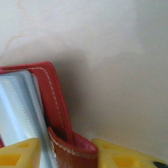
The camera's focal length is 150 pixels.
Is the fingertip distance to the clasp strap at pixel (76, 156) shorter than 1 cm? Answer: no
